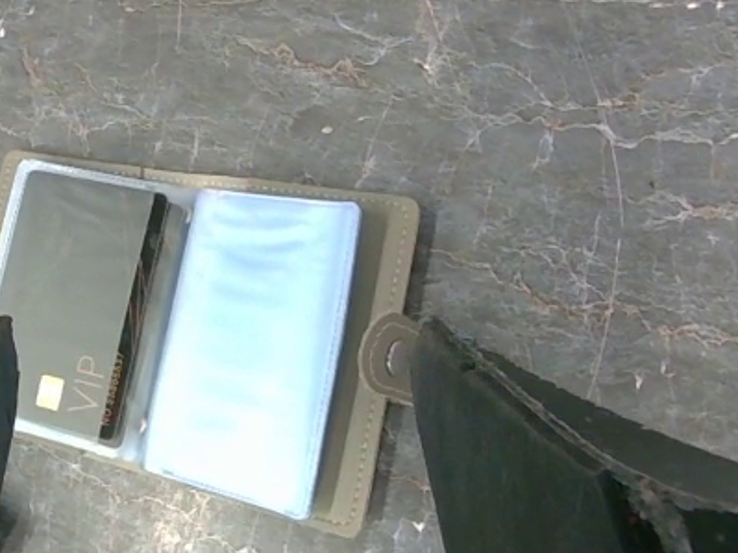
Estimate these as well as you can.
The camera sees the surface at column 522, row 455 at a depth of 10 centimeters.
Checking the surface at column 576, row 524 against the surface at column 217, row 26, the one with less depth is the surface at column 576, row 524.
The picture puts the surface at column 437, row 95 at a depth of 26 centimeters.
